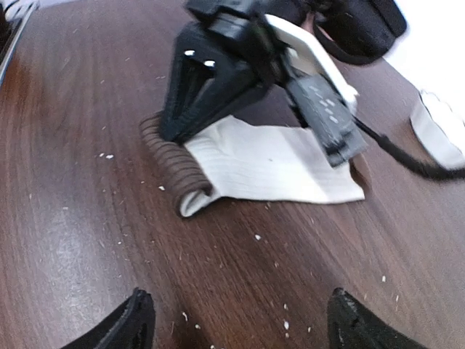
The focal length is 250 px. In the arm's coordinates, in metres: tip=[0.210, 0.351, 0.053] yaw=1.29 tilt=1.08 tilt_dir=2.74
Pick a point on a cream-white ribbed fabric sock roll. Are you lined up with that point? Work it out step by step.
Cream-white ribbed fabric sock roll: pixel (252, 163)
Spot straight below the gripper: (224, 313)
Error right in the image: about 0.020 m
Error up in the image: about 0.108 m
Image right, in the arm's axes = (cos(yaw), sin(yaw)) = (cos(1.29), sin(1.29)) = (0.277, 0.961)
Image up, in the arm's axes = (-sin(yaw), cos(yaw)) = (-0.961, 0.277)
Move = error right * image right + error up * image up = 0.020 * (0.277, 0.961) + 0.108 * (-0.961, 0.277) = (-0.098, 0.049) m
Target = tip + move = (0.210, 0.351) + (-0.098, 0.049) = (0.112, 0.400) m
Distance to move = sqrt((-0.098)^2 + 0.049^2) = 0.110 m
Lined up (within 0.02 m)? 0.110 >= 0.02, so no
